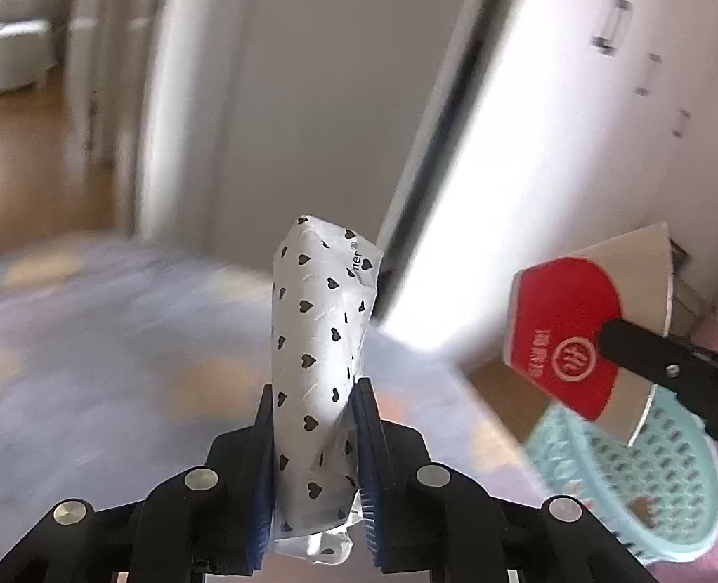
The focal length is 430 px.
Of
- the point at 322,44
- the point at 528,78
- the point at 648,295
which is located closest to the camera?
the point at 648,295

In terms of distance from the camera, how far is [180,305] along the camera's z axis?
26.2cm

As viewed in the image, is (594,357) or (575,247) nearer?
(594,357)

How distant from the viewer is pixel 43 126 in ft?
6.52

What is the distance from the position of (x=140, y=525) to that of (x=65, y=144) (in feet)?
8.39

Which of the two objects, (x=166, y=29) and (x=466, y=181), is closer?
(x=466, y=181)

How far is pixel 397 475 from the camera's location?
8.1 cm

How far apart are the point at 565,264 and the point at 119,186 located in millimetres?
1184

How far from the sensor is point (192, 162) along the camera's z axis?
36.77 inches

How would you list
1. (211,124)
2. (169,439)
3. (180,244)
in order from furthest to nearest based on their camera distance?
(180,244) > (211,124) > (169,439)

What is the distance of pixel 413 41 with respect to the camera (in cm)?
50.3

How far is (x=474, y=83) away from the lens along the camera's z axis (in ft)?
1.55

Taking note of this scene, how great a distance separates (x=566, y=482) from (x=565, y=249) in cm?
104.1

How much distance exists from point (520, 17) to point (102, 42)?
77.82 inches

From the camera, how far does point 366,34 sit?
563 millimetres

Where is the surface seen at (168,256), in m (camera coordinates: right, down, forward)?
(-0.136, -0.025, 0.288)

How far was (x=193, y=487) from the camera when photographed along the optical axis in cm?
7.0

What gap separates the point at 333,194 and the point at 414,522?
0.65m

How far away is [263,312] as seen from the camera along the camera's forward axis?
11.21 inches

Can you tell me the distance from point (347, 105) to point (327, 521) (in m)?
0.64

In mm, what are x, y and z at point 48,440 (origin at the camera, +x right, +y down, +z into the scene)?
(-151, 74, 163)

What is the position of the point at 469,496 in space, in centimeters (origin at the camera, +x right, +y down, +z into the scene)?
(2.1, 3.8, 7.2)
